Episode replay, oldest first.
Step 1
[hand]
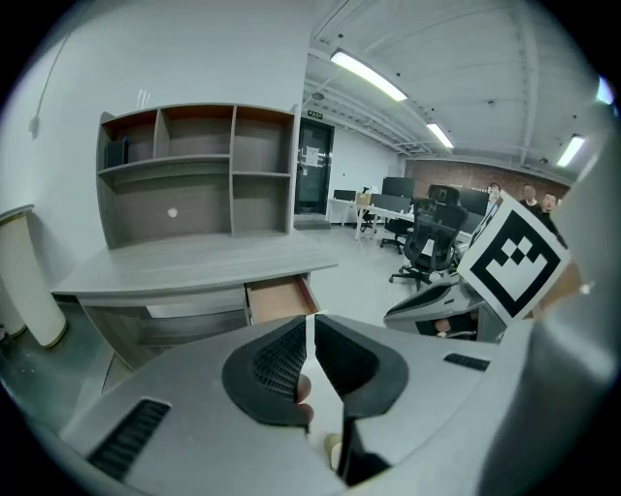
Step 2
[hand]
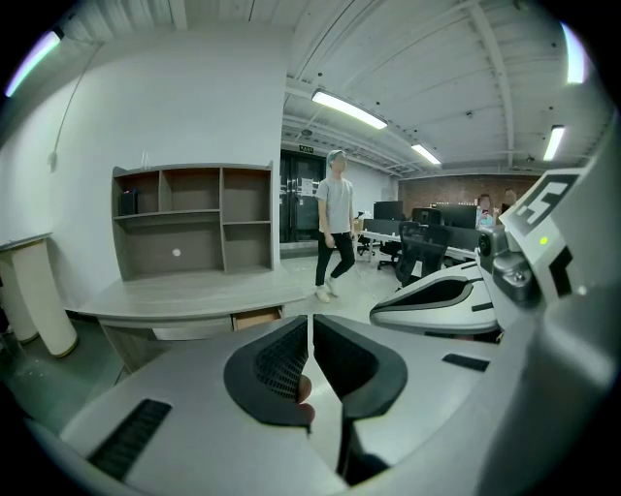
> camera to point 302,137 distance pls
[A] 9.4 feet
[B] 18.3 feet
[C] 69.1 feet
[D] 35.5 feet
A
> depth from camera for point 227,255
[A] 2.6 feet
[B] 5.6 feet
A
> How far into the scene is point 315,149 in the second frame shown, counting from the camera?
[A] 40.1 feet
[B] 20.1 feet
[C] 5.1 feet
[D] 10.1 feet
D
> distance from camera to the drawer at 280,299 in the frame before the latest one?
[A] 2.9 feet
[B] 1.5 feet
B
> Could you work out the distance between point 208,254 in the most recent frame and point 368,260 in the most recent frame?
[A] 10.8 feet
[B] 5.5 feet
A
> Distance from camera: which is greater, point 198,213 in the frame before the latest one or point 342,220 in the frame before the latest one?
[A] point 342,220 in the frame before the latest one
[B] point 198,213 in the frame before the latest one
A
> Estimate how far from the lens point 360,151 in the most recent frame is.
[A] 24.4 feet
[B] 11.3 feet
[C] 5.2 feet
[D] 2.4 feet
B
